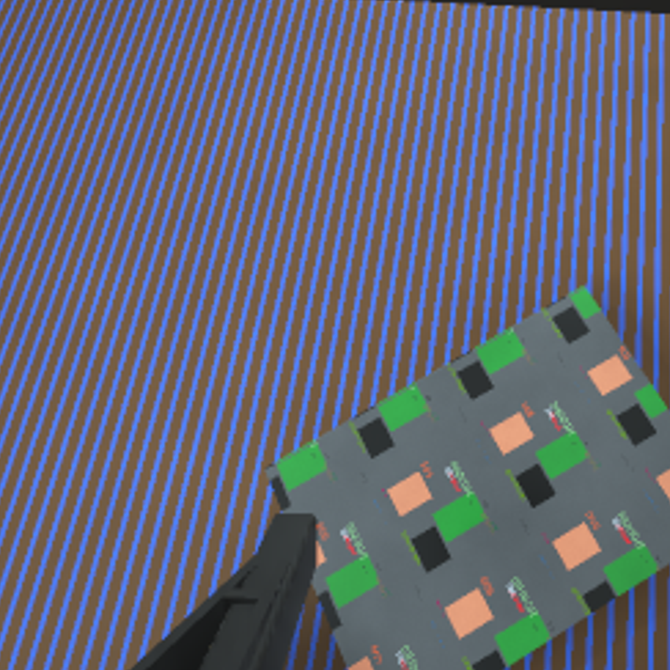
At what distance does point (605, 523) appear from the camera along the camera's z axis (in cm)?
27.4

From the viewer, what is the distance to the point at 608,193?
33.1cm

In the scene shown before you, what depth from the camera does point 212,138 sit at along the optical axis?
1.323ft

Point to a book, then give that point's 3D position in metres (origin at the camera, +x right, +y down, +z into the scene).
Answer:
(492, 509), at (0.075, 0.078, 0.288)

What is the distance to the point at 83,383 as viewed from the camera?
38.6cm

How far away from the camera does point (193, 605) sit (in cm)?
34.4

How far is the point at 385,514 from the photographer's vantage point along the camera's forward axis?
30.0 cm

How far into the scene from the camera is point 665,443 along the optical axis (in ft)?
0.897
